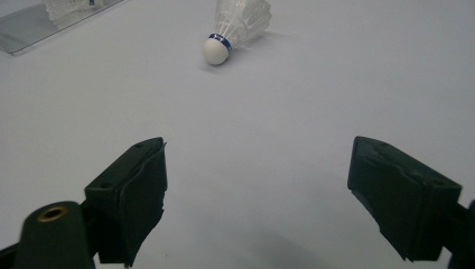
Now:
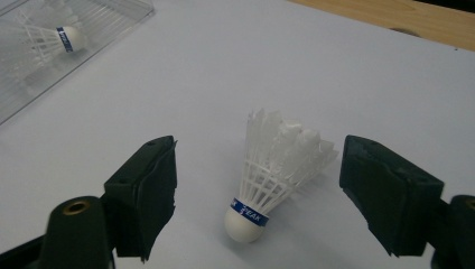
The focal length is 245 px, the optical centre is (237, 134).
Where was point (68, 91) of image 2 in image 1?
[90, 24]
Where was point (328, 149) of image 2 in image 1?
[266, 3]
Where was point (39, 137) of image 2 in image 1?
[69, 44]
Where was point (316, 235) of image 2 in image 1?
[265, 67]
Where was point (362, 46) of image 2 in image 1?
out of view
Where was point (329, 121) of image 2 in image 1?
[276, 26]
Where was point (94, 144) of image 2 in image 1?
[112, 44]
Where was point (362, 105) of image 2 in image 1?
[297, 18]
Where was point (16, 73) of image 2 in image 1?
[49, 14]
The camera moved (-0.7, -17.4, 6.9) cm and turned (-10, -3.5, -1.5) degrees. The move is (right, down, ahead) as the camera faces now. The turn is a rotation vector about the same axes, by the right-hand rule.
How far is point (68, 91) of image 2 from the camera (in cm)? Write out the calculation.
Match in image 1: (90, 24)
Lens distortion: small
With the camera's turn undone = (90, 24) rotated by (10, 3.5, 1.5) degrees = (100, -31)
Parallax in y = -31 - 91 = -122 px
Pixels from centre = -31 - 134 = -165 px
Depth = (focal length · move down - pixels from centre · move ahead) / parallax = (245 · (-17.4) - (-165) · 6.9) / (-122) = (-4263 - (-1138.5)) / (-122) = -3124.5 / (-122) = 25.6 cm
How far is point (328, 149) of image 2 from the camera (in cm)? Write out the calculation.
Match in image 1: (266, 3)
Lens distortion: small
With the camera's turn undone = (266, 3) rotated by (10, 3.5, 1.5) degrees = (290, -59)
Parallax in y = -59 - 149 = -208 px
Pixels from centre = -59 - 134 = -193 px
Depth = (focal length · move down - pixels from centre · move ahead) / parallax = (245 · (-17.4) - (-193) · 6.9) / (-208) = (-4263 - (-1331.7)) / (-208) = -2931.3 / (-208) = 14.1 cm
